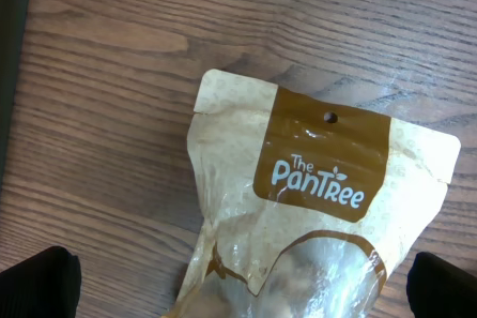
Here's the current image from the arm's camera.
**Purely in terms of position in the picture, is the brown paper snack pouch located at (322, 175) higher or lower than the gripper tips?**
higher

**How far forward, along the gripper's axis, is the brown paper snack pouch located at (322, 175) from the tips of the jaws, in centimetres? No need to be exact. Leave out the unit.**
9

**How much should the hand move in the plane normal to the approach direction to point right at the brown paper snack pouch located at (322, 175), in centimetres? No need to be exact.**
right 4 / down 2

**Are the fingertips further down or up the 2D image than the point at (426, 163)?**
down

